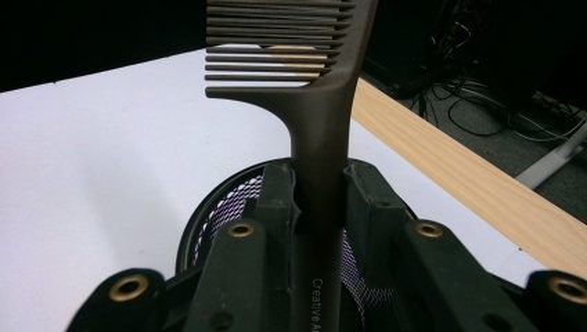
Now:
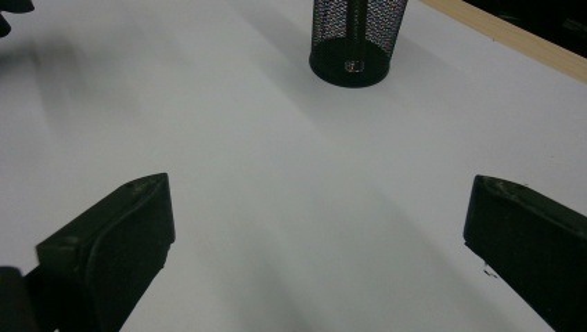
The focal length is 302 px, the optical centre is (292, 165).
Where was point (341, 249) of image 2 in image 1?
out of view
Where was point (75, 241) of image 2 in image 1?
on the gripper
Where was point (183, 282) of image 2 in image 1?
out of view
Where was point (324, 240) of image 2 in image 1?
out of view
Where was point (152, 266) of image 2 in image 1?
on the gripper
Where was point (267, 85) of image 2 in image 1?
out of view
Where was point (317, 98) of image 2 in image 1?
out of view
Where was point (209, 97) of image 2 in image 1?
out of view
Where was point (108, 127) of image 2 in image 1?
out of view
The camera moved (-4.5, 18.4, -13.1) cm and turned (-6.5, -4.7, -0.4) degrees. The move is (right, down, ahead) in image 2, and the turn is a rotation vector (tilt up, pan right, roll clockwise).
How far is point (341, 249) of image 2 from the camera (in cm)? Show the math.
In image 1: out of view, so can't triangulate
Depth by eye: about 19.3 cm
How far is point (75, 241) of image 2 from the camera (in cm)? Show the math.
In image 1: it moves with the camera, so can't triangulate
Depth by eye: about 5.4 cm
